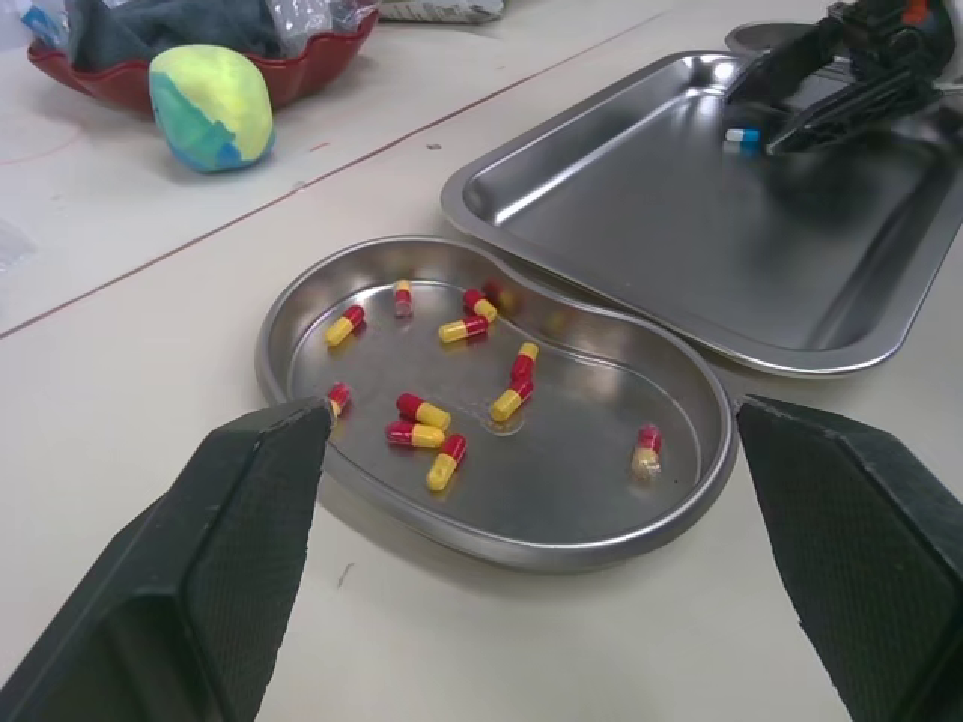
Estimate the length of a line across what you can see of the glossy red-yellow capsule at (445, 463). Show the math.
Actual span ≈ 2.1 cm
Edge pixels: (432, 489), (461, 436)
Span in the image = sqrt((461 - 432)^2 + (489 - 436)^2) = 60 px
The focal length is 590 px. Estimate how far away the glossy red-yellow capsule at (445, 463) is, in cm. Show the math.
Depth = focal length * actual span / span in the image = 590 * 2.1 / 60 = 20.6 cm
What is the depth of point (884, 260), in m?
0.278
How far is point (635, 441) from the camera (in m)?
0.205
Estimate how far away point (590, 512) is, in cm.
18.6
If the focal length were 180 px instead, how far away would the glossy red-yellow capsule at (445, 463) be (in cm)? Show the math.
Depth = focal length * actual span / span in the image = 180 * 2.1 / 60 = 6.3 cm
